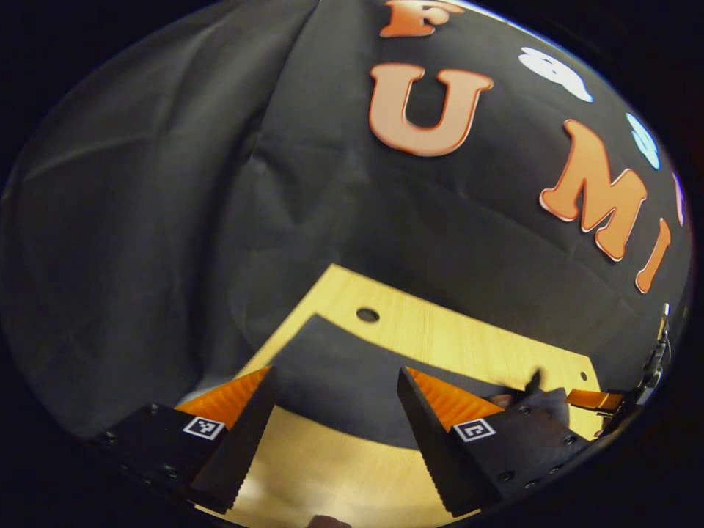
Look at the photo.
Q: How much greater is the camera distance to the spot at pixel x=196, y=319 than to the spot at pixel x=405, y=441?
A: 35.1 centimeters
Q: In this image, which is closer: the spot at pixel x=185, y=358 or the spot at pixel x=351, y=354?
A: The spot at pixel x=351, y=354
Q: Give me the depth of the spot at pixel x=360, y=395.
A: 31.9 centimeters
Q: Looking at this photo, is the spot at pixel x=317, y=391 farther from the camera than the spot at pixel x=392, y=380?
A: Nope
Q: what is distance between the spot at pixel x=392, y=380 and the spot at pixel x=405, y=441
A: 13.1 centimeters
